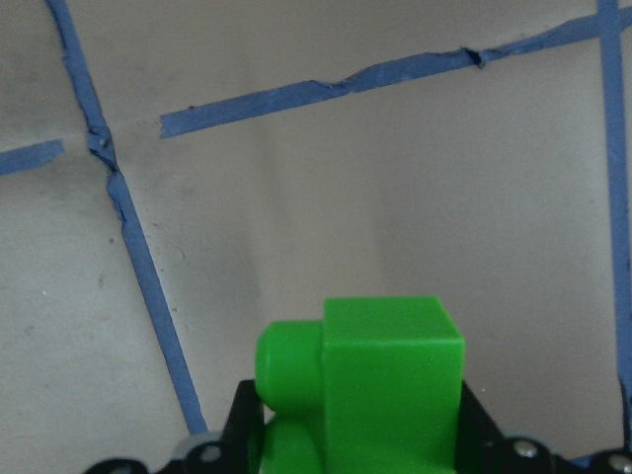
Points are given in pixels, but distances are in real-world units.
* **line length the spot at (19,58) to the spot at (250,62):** 101 millimetres
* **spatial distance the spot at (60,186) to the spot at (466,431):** 201 millimetres
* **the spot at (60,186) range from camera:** 216 millimetres
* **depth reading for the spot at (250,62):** 207 millimetres
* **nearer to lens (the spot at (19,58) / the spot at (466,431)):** The spot at (466,431)
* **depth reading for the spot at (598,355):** 254 millimetres
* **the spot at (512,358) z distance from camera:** 252 millimetres
